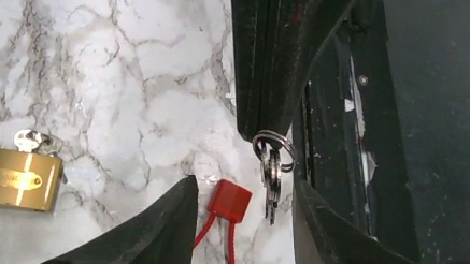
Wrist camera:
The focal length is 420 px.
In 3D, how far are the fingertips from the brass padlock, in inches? Roughly 10 inches.
